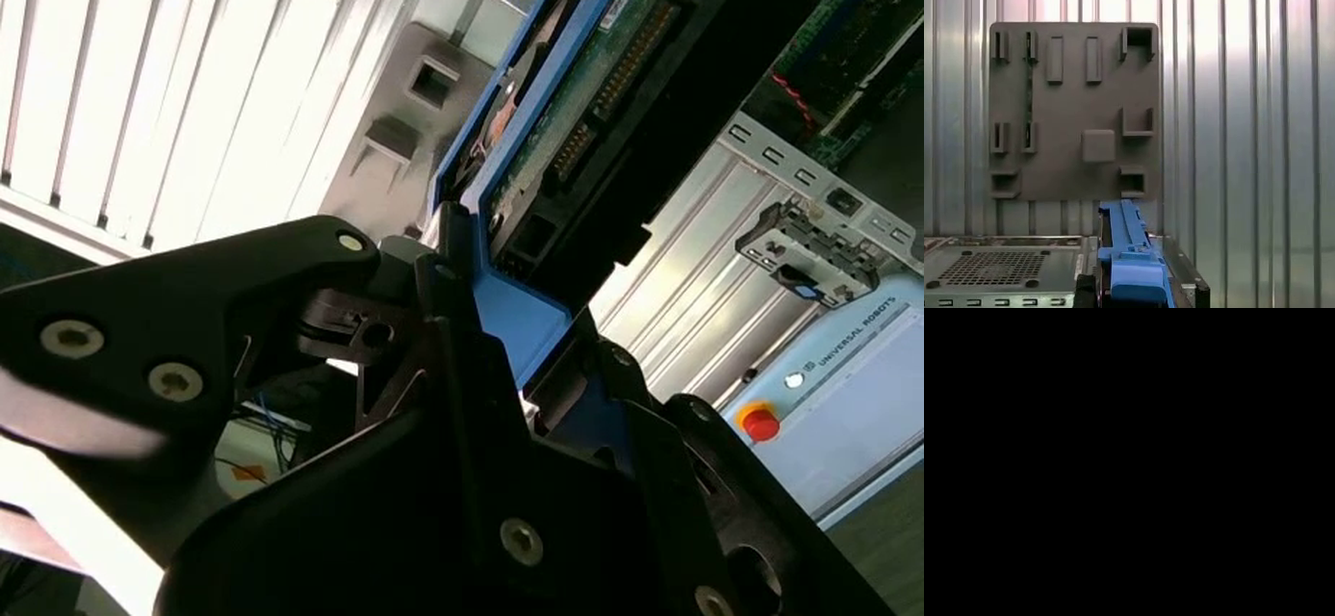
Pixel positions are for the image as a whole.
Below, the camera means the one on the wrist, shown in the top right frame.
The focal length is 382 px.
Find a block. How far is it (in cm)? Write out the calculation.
Pixel: (1098, 146)
Opposite edges: (1082, 145), (1115, 145)
Size in pixels = 1115 - 1082 = 33 px
Physical size ≈ 2.8 cm
Distance = focal length × physical size / size in pixels = 382 × 2.8 / 33 = 32.4 cm
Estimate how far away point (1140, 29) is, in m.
0.432
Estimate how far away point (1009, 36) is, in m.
0.459
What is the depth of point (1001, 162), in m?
0.453
